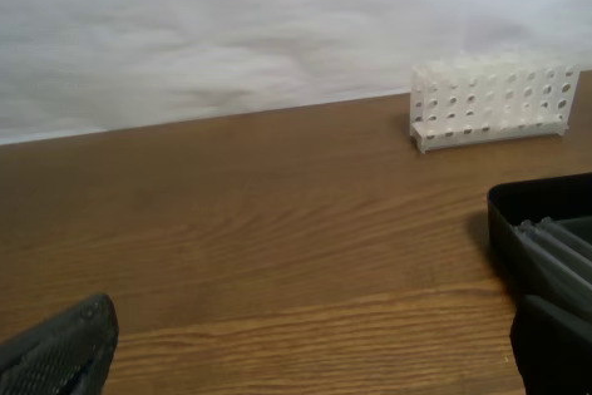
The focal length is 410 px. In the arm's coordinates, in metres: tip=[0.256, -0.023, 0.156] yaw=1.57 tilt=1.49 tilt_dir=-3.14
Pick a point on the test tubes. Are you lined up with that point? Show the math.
Test tubes: at (571, 265)
Spot straight below the gripper: below the picture
Offset right in the picture ~ 0.180 m
Offset up in the picture ~ 0.167 m
Picture right, in the arm's axes = (cos(yaw), sin(yaw)) = (cos(1.57), sin(1.57)) = (0.001, 1.000)
Picture up, in the arm's axes = (-sin(yaw), cos(yaw)) = (-1.000, 0.001)
Move = offset right * picture right + offset up * picture up = 0.180 * (0.001, 1.000) + 0.167 * (-1.000, 0.001) = (-0.167, 0.180) m
Target = tip + move = (0.256, -0.023) + (-0.167, 0.180) = (0.089, 0.157) m
Length of the move = sqrt((-0.167)**2 + 0.180**2) = 0.246 m
Lined up (within 0.02 m)? 0.246 >= 0.02, so no
